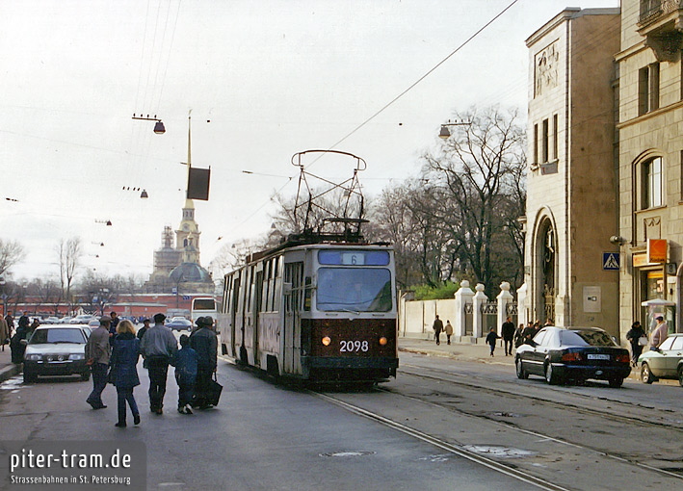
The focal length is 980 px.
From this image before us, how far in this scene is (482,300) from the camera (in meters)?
54.8

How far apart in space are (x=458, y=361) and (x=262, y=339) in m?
16.6

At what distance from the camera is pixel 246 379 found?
24.5 meters

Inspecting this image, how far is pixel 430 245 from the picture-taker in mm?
74688

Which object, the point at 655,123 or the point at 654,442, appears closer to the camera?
the point at 654,442

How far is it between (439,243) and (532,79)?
26.2 metres

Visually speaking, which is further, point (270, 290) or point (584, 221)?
point (584, 221)

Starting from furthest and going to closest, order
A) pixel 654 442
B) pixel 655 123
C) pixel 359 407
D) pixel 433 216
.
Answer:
pixel 433 216 → pixel 655 123 → pixel 359 407 → pixel 654 442

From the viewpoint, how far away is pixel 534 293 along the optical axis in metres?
45.9

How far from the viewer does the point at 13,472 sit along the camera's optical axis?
32.1ft

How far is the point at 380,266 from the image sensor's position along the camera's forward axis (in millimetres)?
20094

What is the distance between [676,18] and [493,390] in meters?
16.5

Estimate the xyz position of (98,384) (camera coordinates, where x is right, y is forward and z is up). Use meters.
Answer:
(-4.17, 16.77, -2.39)

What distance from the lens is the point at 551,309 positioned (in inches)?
1758

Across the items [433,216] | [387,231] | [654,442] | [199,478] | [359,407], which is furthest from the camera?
[387,231]

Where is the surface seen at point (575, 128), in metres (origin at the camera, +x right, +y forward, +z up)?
(10.06, 41.94, 5.03)

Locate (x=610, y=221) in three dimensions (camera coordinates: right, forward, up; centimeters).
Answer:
(1167, 4234, 102)

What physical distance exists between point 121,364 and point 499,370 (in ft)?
64.9

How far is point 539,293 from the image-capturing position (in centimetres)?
4569

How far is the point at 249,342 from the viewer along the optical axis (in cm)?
2580

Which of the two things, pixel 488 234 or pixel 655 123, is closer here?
pixel 655 123

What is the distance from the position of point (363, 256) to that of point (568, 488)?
11.7m

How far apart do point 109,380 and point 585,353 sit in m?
12.4
